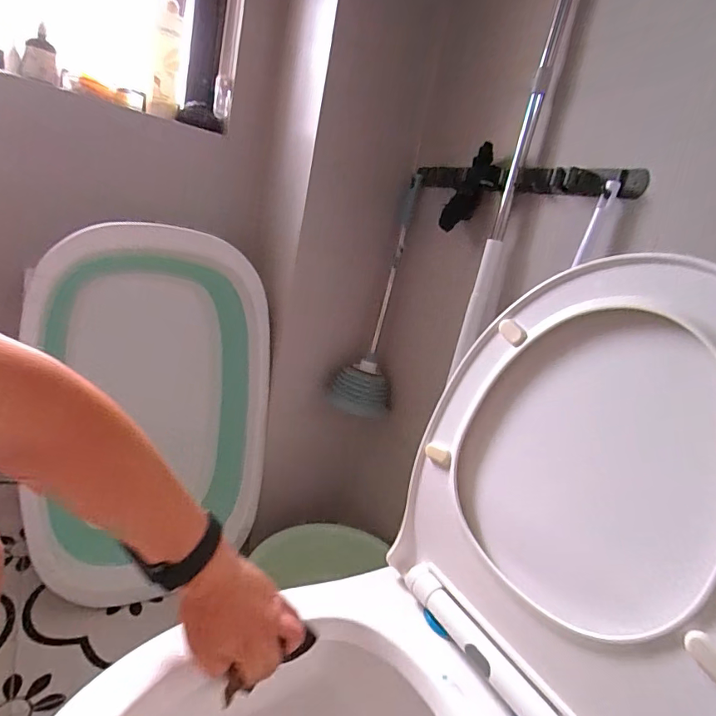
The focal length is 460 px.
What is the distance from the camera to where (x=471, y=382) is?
586 mm

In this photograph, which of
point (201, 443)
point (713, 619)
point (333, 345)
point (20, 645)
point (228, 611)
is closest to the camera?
point (713, 619)

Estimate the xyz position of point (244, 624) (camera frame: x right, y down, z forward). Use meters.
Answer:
(-0.116, 0.271, 0.471)

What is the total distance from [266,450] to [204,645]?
0.67m

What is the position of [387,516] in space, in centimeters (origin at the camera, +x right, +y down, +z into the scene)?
(6.6, 35.9, 104.8)

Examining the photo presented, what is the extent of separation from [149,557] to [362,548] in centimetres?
68.8

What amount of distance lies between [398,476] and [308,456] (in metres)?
0.22

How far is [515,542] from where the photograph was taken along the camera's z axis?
0.49 meters

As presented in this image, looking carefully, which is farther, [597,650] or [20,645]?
[20,645]

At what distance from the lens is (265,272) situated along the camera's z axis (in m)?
1.41

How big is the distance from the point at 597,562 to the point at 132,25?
1.26m

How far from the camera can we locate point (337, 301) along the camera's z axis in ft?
5.05

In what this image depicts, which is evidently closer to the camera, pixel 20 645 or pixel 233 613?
pixel 233 613

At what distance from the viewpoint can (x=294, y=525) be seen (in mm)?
1075

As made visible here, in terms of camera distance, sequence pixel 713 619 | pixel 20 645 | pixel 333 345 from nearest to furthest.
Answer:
pixel 713 619 < pixel 20 645 < pixel 333 345

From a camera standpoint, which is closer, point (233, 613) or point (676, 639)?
point (676, 639)

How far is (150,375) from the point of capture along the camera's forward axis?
106.2cm

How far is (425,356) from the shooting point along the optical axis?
1035 millimetres

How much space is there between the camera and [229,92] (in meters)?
1.03

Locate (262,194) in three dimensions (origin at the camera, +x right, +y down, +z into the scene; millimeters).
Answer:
(-255, -437, 1224)

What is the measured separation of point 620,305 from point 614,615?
288 mm

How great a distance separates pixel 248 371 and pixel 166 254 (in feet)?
1.04

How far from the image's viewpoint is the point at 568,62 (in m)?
0.75
